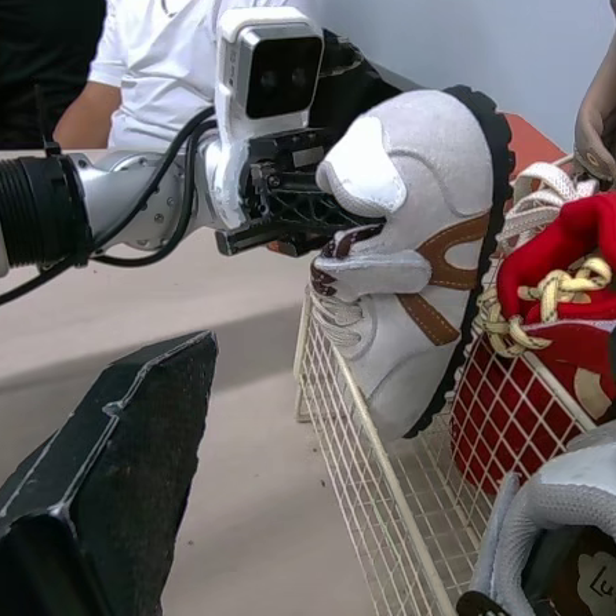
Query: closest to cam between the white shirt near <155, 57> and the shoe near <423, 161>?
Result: shoe
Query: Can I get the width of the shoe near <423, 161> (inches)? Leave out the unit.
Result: 2
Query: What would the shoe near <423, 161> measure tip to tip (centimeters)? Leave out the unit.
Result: 13
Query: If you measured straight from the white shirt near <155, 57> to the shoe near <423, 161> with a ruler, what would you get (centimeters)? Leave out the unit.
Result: 88
